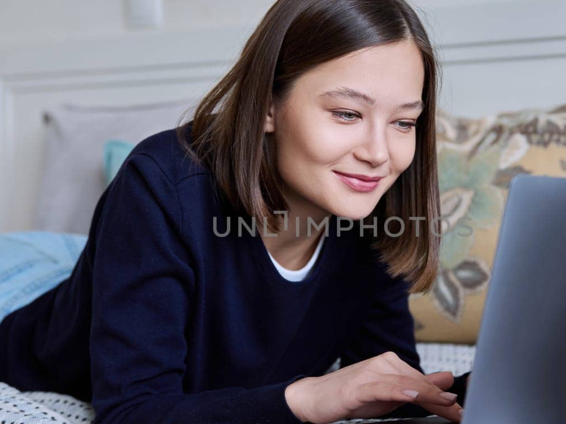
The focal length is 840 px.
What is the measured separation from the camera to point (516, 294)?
1.68 feet

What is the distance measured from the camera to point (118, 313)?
848 millimetres

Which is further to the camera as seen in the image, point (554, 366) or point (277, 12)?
point (277, 12)

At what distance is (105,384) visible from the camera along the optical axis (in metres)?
0.85

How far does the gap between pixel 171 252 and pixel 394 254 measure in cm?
31

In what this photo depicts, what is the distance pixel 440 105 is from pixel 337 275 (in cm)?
67

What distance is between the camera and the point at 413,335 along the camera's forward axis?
1.13 metres

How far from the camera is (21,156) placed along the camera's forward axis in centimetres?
229

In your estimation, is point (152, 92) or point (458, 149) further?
point (152, 92)

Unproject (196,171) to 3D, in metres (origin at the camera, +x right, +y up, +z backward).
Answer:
(-0.09, 0.04, -0.92)

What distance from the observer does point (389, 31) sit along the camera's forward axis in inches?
34.5

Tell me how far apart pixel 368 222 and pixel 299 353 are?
0.63 ft

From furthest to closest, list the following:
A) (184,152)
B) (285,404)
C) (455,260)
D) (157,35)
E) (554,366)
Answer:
(157,35) > (455,260) > (184,152) > (285,404) > (554,366)

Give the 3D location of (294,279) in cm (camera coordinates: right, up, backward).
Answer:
(1, -8, -101)

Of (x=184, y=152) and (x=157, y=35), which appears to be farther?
(x=157, y=35)

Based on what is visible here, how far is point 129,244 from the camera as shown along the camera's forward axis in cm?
88

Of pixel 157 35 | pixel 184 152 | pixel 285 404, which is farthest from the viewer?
pixel 157 35

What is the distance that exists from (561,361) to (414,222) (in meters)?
0.49

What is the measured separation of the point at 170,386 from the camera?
2.83 feet

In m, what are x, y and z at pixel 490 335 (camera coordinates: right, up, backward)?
(0.13, -0.08, -0.51)

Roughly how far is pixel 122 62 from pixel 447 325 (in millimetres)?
1146

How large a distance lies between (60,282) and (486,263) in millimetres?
658

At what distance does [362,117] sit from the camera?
33.9 inches
